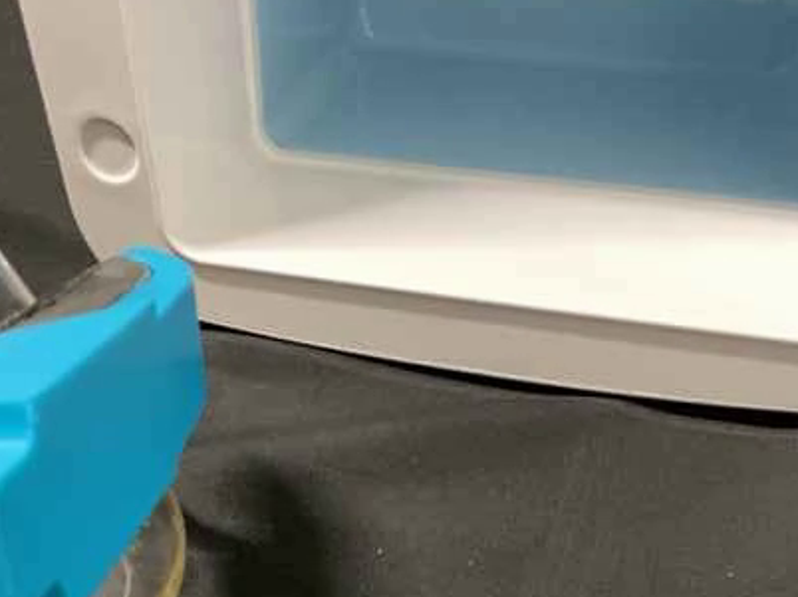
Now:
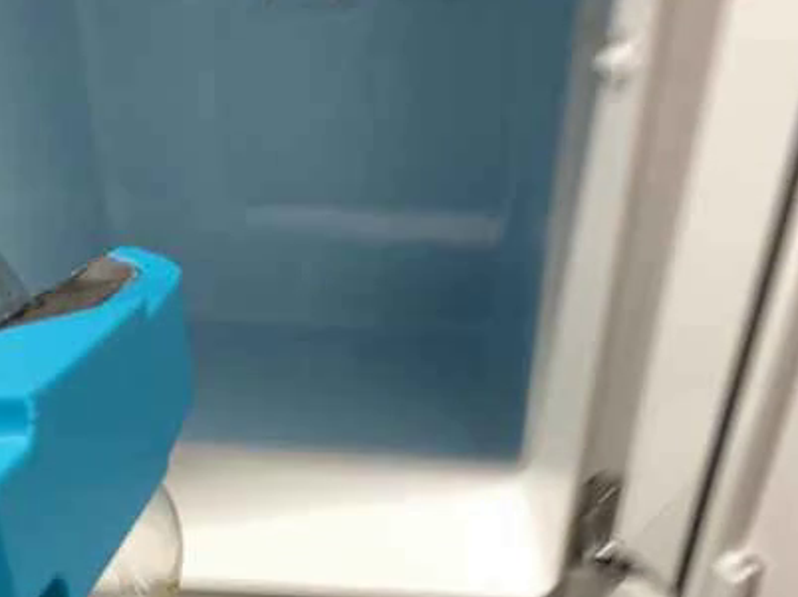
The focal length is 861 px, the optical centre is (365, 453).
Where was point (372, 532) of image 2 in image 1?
[663, 263]
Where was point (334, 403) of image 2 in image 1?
[604, 137]
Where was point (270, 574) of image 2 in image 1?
[545, 291]
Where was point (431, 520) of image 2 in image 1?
[737, 257]
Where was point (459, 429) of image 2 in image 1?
[764, 170]
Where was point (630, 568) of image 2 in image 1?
out of view
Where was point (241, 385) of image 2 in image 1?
[492, 114]
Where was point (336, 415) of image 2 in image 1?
[608, 148]
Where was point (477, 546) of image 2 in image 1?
out of view
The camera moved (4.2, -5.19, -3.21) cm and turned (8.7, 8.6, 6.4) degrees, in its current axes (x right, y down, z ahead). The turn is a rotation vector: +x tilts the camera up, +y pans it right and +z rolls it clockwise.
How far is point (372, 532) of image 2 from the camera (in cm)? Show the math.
Same point in image 1: (663, 263)
Lens distortion: small
Corrected for the turn = (663, 263) rotated by (-8.7, -8.6, -6.4) degrees = (505, 378)
Disparity in y = 378 - 532 = -154 px
Pixels from centre = 378 - 453 = -75 px
Depth = (focal length * move down - pixels from centre * move ahead) / disparity = (861 * (-5.19) - (-75) * (-3.21)) / (-154) = (-4468.59 - 240.75) / (-154) = -4709.34 / (-154) = 30.6 cm
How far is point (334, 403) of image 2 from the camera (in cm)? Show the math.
Same point in image 1: (604, 137)
Lens distortion: small
Corrected for the turn = (604, 137) rotated by (-8.7, -8.6, -6.4) degrees = (435, 269)
Disparity in y = 269 - 403 = -134 px
Pixels from centre = 269 - 453 = -184 px
Depth = (focal length * move down - pixels from centre * move ahead) / disparity = (861 * (-5.19) - (-184) * (-3.21)) / (-134) = (-4468.59 - 590.64) / (-134) = -5059.23 / (-134) = 37.8 cm
